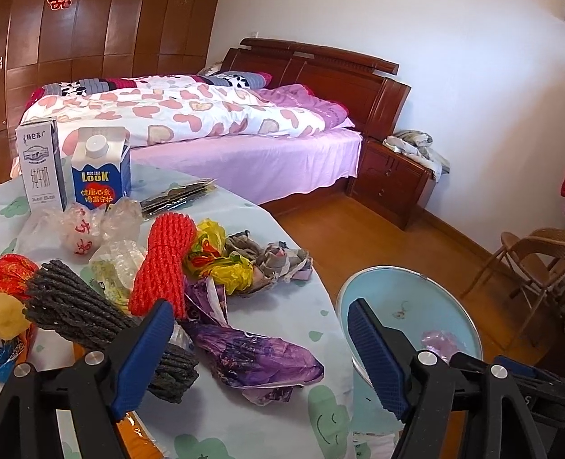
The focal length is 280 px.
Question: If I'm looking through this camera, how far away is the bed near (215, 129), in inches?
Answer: 43.6 in

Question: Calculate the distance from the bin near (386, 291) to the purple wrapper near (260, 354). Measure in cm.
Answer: 28.1 cm

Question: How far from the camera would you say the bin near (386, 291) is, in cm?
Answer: 39.4 cm

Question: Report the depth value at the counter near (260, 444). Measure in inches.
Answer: 5.7 in

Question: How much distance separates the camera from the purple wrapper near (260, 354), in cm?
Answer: 17.2 cm

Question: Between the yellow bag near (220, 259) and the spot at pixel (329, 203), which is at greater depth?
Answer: The spot at pixel (329, 203)

